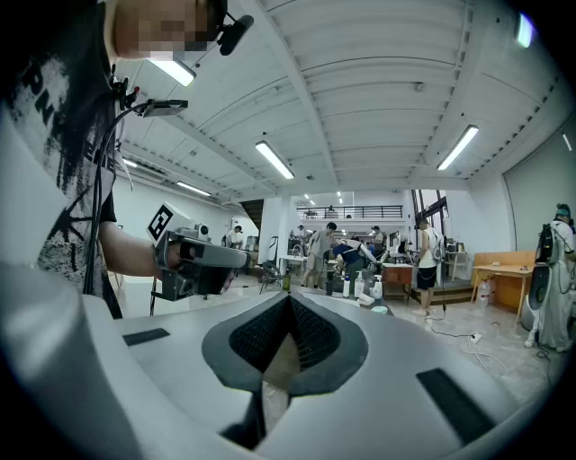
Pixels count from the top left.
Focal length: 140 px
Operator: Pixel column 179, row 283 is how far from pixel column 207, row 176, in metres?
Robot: 4.49 m
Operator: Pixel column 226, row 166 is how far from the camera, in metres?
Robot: 3.16 m
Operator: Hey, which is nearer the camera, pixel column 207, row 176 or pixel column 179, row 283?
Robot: Pixel column 179, row 283
